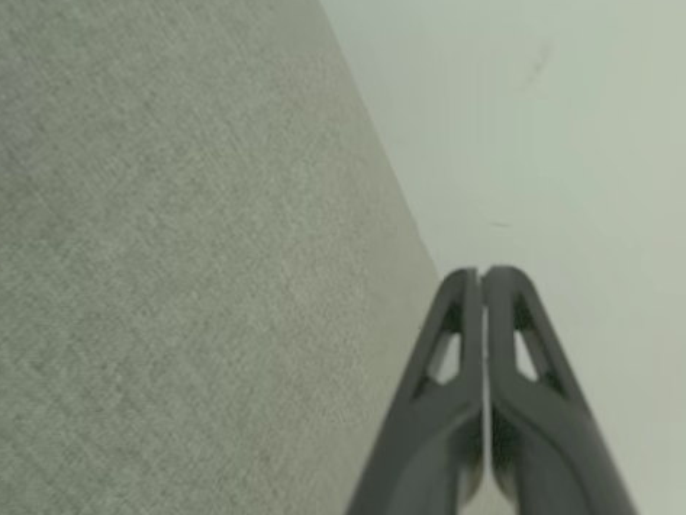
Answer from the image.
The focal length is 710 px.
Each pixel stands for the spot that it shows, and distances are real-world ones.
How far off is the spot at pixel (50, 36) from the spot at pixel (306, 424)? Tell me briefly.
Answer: 14.1 centimeters or so.
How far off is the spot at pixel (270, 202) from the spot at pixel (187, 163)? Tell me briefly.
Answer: 4.3 centimeters or so.
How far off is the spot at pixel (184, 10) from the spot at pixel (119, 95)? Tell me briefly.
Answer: 5.1 centimeters or so.
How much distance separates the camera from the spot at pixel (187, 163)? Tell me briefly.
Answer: 21.6 centimeters.
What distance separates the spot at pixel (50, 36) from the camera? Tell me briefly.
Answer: About 17.9 centimeters.
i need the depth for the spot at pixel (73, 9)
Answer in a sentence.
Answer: It's roughly 18.7 centimeters from the lens.
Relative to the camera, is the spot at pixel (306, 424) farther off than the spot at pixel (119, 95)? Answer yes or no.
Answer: yes
